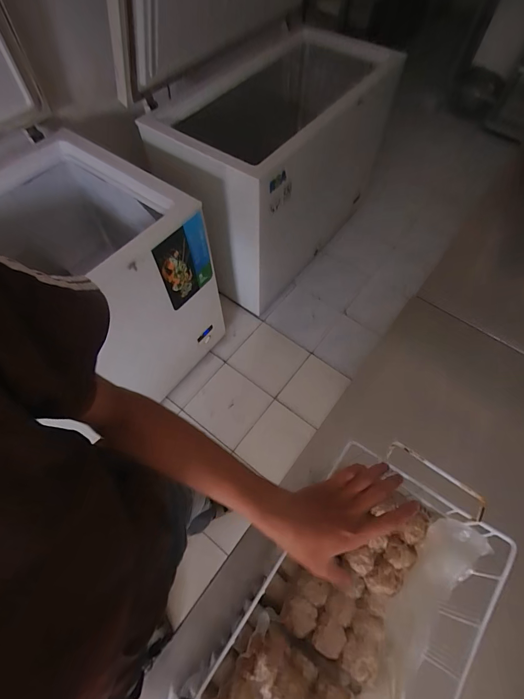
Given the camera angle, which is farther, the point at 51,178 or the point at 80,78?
the point at 51,178

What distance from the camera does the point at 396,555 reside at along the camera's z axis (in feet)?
1.385

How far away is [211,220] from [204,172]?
0.674 feet

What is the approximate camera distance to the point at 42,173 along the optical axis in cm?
120.8

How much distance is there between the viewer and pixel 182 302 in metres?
1.194

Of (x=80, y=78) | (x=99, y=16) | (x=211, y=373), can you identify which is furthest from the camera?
(x=211, y=373)

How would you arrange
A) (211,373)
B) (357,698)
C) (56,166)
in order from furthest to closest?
(211,373), (56,166), (357,698)

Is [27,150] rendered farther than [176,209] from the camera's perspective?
Yes

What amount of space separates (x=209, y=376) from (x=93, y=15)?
1.251 m

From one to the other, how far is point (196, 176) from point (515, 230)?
4.451 ft

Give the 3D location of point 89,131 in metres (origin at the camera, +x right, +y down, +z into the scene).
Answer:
(-0.641, -0.813, 1.259)

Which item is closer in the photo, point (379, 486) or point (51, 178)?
point (379, 486)

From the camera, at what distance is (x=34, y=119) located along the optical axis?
3.565 ft

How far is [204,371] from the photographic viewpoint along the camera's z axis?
162.0cm

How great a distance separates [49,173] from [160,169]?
1.270 feet

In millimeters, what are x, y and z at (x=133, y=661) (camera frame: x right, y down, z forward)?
(-146, 353, 383)

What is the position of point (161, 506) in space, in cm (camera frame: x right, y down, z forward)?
(-13.9, 21.8, 46.9)

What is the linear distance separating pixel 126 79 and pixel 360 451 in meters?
1.264

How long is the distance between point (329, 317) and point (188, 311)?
800mm

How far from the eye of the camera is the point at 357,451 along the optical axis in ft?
1.604

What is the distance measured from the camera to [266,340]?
5.663 ft

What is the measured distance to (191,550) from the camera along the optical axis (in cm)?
126.4

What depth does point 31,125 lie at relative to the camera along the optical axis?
1.102 metres
